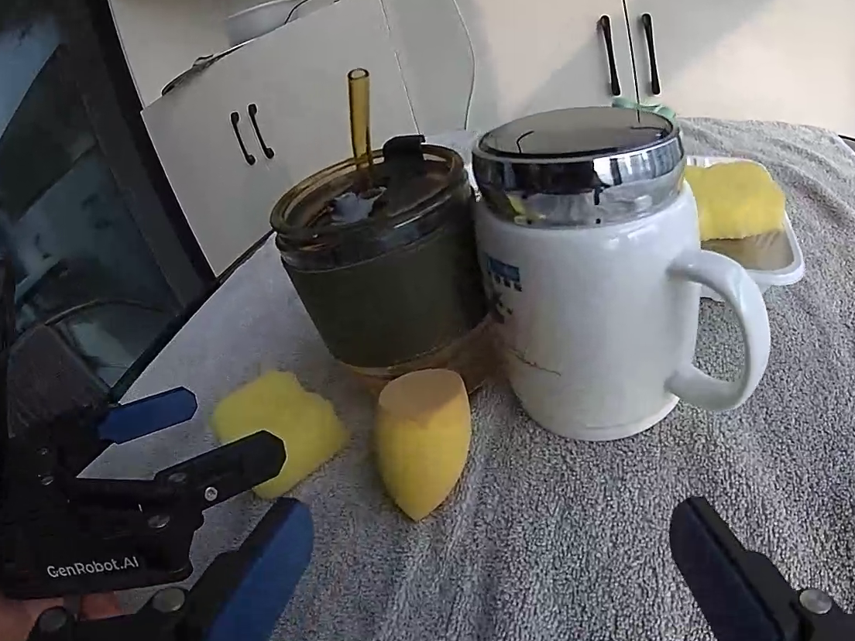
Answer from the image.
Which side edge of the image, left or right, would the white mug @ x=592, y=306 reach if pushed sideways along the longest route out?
left
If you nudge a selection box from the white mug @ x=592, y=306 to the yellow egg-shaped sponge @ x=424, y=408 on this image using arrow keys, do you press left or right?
left
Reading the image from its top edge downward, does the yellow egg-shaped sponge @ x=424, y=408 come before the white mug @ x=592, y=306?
no
